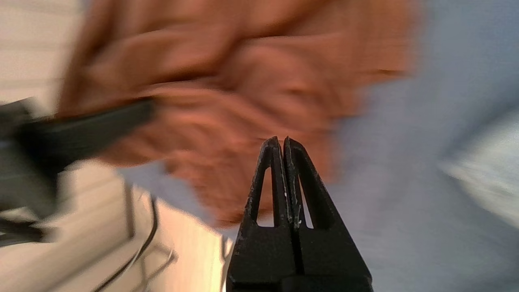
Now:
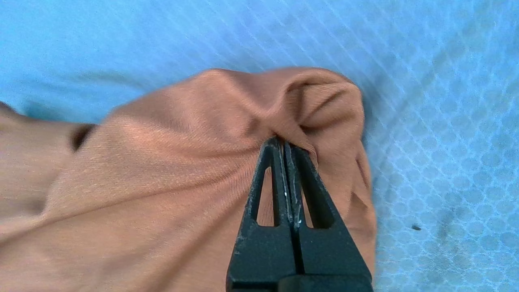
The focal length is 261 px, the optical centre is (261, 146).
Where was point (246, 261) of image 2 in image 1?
on the gripper
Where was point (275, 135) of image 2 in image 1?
moved
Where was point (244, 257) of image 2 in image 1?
on the gripper
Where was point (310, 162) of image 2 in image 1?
on the gripper
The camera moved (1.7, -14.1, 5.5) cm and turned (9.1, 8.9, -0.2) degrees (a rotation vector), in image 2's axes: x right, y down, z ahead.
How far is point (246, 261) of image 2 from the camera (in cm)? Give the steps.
Match in image 1: it moves with the camera, so can't triangulate
Depth by eye ~ 7.1 cm
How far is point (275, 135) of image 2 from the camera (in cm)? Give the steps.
Match in image 1: it moved, so can't triangulate
Depth by eye ~ 11.9 cm
